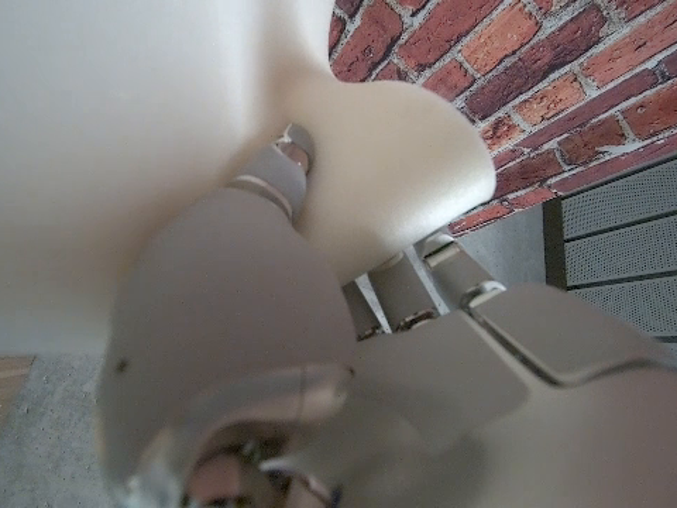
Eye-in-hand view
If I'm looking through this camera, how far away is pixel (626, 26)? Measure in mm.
407 mm
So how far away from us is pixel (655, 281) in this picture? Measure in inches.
43 in
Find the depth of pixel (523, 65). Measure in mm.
468 mm
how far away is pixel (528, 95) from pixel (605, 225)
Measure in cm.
106 cm
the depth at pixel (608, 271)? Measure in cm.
121 cm
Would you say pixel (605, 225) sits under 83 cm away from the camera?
no
